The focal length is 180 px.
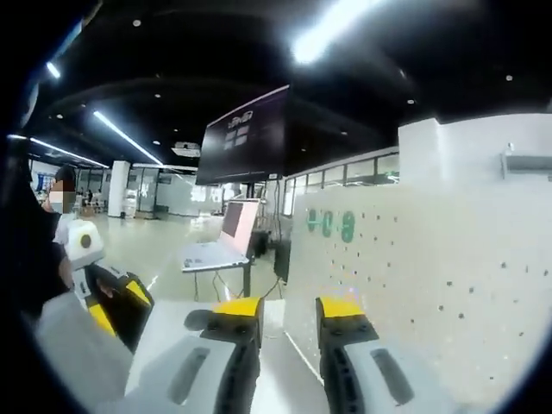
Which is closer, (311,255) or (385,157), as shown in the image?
(311,255)

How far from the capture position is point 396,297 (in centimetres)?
15.6

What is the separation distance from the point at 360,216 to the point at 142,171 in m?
7.268

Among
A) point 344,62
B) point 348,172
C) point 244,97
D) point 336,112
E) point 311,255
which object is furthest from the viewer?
point 348,172

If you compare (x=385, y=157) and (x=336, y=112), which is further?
(x=385, y=157)

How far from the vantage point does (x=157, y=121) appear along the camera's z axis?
8.635ft

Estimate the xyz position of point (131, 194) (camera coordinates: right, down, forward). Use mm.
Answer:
(-5616, -653, 4792)

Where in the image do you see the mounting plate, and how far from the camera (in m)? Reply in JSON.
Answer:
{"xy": [431, 259], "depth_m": 0.126}

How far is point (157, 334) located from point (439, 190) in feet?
1.910

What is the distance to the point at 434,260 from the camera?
12.3 cm

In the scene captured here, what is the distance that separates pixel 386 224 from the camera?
18.5 cm

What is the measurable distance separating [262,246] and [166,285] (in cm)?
248.5

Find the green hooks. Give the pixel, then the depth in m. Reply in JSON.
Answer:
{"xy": [330, 224], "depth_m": 0.286}

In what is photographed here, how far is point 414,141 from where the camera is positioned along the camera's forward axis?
2.135m

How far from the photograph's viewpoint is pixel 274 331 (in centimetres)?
41.4

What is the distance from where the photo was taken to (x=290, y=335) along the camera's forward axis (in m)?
0.385

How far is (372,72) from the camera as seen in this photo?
59.71 inches

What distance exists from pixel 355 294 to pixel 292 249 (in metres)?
0.213

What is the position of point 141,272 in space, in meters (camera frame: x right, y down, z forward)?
(-2.262, 0.943, 2.061)
